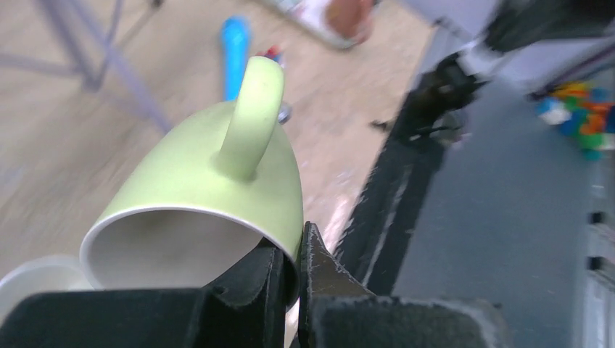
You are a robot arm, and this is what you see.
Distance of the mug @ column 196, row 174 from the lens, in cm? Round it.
Around 10 cm.

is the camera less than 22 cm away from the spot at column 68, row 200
No.

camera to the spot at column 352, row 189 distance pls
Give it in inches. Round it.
Around 21 in.

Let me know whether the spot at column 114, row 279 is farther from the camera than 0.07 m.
Yes.

